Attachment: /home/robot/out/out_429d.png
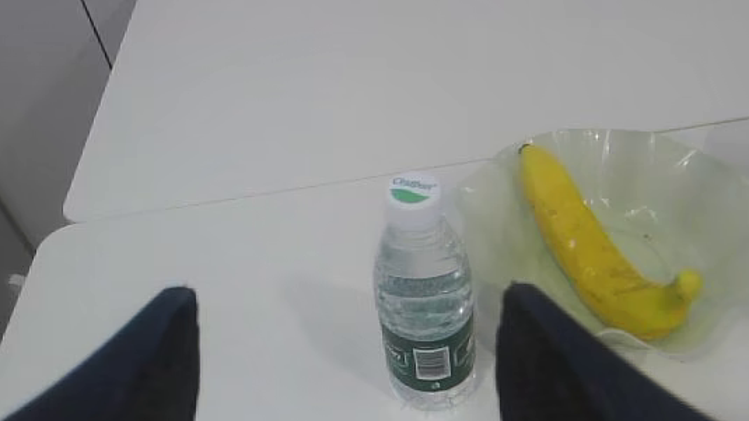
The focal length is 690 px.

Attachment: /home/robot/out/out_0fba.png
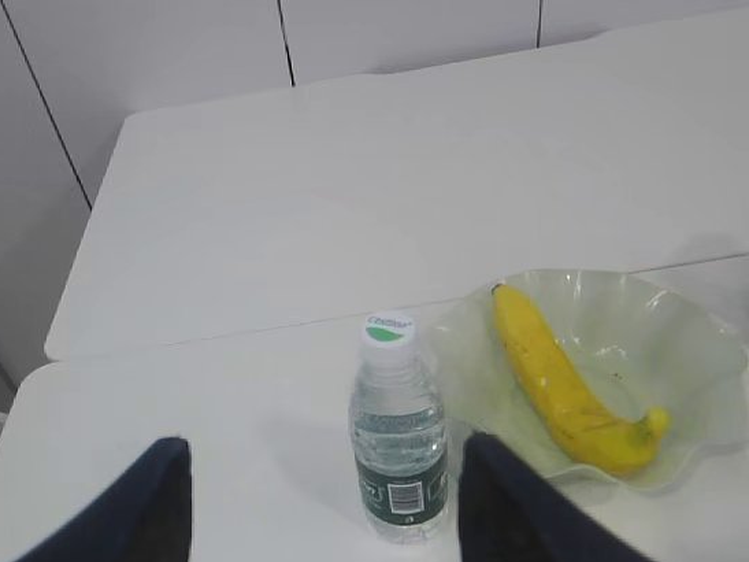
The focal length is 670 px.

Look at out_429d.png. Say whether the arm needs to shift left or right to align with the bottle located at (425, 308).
Right
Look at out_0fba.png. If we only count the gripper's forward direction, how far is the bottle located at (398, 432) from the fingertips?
232 millimetres
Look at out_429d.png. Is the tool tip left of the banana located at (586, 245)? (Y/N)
Y
